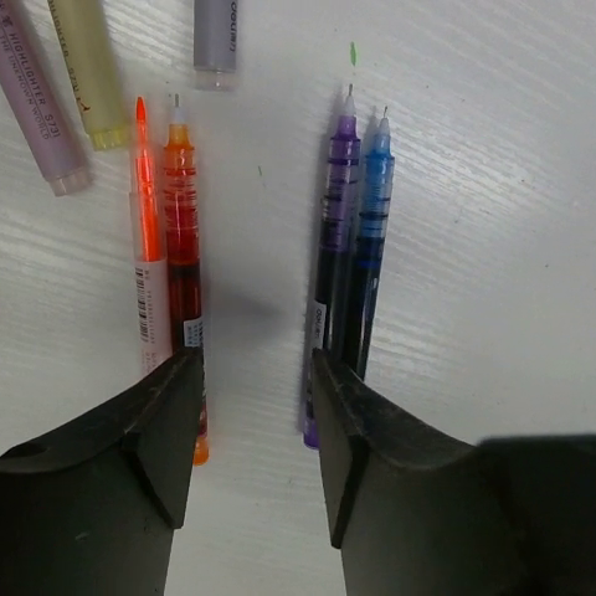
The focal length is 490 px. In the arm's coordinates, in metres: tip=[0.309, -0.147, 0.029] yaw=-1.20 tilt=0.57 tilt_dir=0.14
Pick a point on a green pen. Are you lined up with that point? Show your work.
Green pen: pixel (80, 24)
Spot straight below the gripper: (250, 335)
Offset right in the image ≈ -0.042 m
Offset up in the image ≈ 0.091 m
Image right, in the arm's axes = (cos(yaw), sin(yaw)) = (cos(-1.20), sin(-1.20)) = (0.362, -0.932)
Image up, in the arm's axes = (-sin(yaw), cos(yaw)) = (0.932, 0.362)
Move = offset right × image right + offset up × image up = -0.042 × (0.362, -0.932) + 0.091 × (0.932, 0.362) = (0.070, 0.072) m
New position = tip + move = (0.309, -0.147) + (0.070, 0.072) = (0.379, -0.075) m
Length of the move = √(0.070² + 0.072²) = 0.100 m
Lined up (within 0.02 m)? 0.100 ≥ 0.02, so no
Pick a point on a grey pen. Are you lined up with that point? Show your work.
Grey pen: pixel (224, 31)
Spot straight below the gripper: (250, 335)
Offset right in the image ≈ -0.006 m
Offset up in the image ≈ 0.090 m
Image right, in the arm's axes = (cos(yaw), sin(yaw)) = (cos(-1.20), sin(-1.20)) = (0.362, -0.932)
Image up, in the arm's axes = (-sin(yaw), cos(yaw)) = (0.932, 0.362)
Move = offset right × image right + offset up × image up = -0.006 × (0.362, -0.932) + 0.090 × (0.932, 0.362) = (0.082, 0.038) m
New position = tip + move = (0.309, -0.147) + (0.082, 0.038) = (0.391, -0.109) m
Length of the move = √(0.082² + 0.038²) = 0.090 m
Lined up (within 0.02 m)? 0.090 ≥ 0.02, so no
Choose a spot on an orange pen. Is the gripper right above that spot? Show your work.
Orange pen: pixel (145, 217)
Spot straight below the gripper: (250, 335)
Offset right in the image ≈ -0.031 m
Offset up in the image ≈ 0.043 m
Image right, in the arm's axes = (cos(yaw), sin(yaw)) = (cos(-1.20), sin(-1.20)) = (0.362, -0.932)
Image up, in the arm's axes = (-sin(yaw), cos(yaw)) = (0.932, 0.362)
Move = offset right × image right + offset up × image up = -0.031 × (0.362, -0.932) + 0.043 × (0.932, 0.362) = (0.029, 0.044) m
New position = tip + move = (0.309, -0.147) + (0.029, 0.044) = (0.338, -0.103) m
Length of the move = √(0.029² + 0.044²) = 0.053 m
Lined up (within 0.02 m)? 0.053 ≥ 0.02, so no
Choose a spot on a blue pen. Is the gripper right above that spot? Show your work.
Blue pen: pixel (375, 204)
Spot straight below the gripper: (250, 335)
Offset right in the image ≈ 0.039 m
Offset up in the image ≈ 0.044 m
Image right, in the arm's axes = (cos(yaw), sin(yaw)) = (cos(-1.20), sin(-1.20)) = (0.362, -0.932)
Image up, in the arm's axes = (-sin(yaw), cos(yaw)) = (0.932, 0.362)
Move = offset right × image right + offset up × image up = 0.039 × (0.362, -0.932) + 0.044 × (0.932, 0.362) = (0.055, -0.020) m
New position = tip + move = (0.309, -0.147) + (0.055, -0.020) = (0.364, -0.167) m
Length of the move = √(0.055² + (-0.020)²) = 0.059 m
Lined up (within 0.02 m)? 0.059 ≥ 0.02, so no
